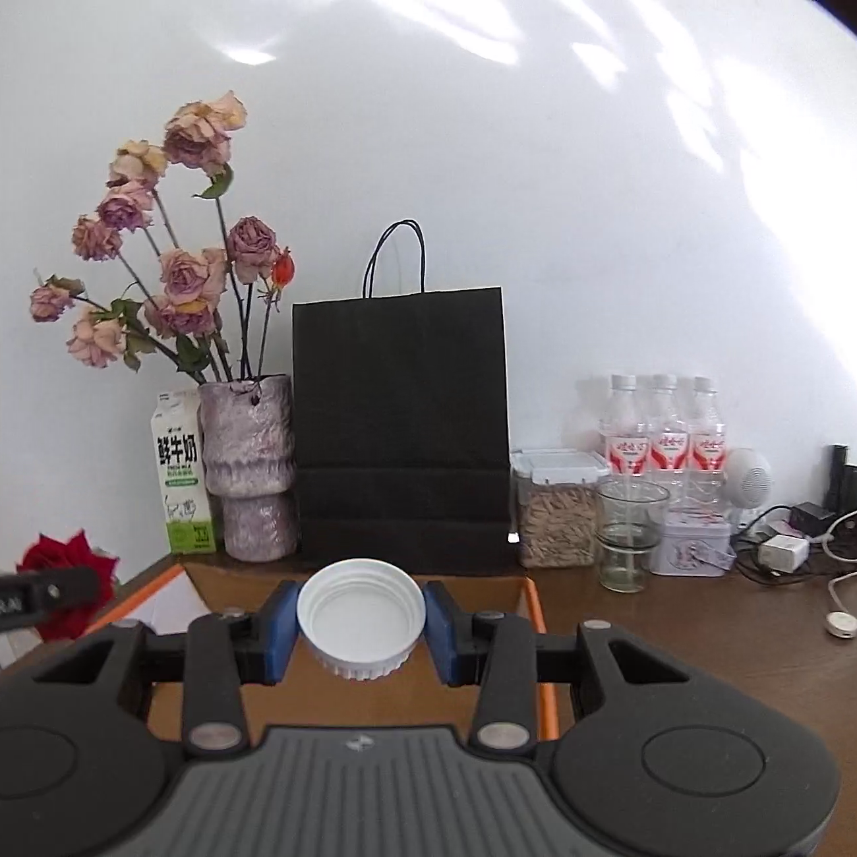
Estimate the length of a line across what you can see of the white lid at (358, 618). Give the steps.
Real size ~ 3.0 cm
Endpoints: (312, 648), (416, 583)
Apparent size = sqrt((416 - 312)**2 + (648 - 583)**2) = 123 px
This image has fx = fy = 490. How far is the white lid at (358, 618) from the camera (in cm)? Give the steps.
Distance = focal length * real size / apparent size = 490 * 3.0 / 123 = 12.0 cm
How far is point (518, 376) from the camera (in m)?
0.613
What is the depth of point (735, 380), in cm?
52.8
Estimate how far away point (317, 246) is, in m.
0.632
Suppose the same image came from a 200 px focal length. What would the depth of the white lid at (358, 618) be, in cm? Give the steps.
Distance = focal length * real size / apparent size = 200 * 3.0 / 123 = 4.9 cm
